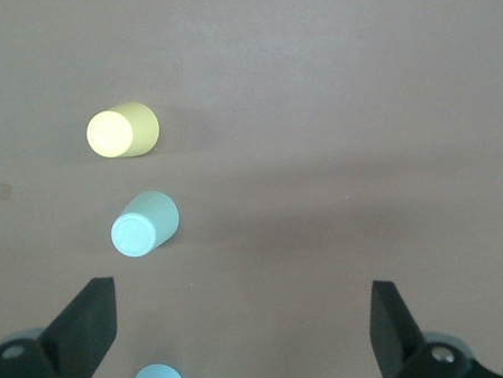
(1) How far do the fingertips need to slide left or right to match up with the yellow cup at (122, 131)? I need it in millimetres.
Solution: Left 172 millimeters
(2) Teleop check — nudging the hand 200 millimeters forward, would it still be short of the yellow cup at (122, 131)? Write 1 for yes and 0 for no.
Solution: 1
(3) Robot, how far up or down in your own frame do you need to shift to line up with the yellow cup at (122, 131)? I need it in millimetres.
Solution: Up 19 millimeters
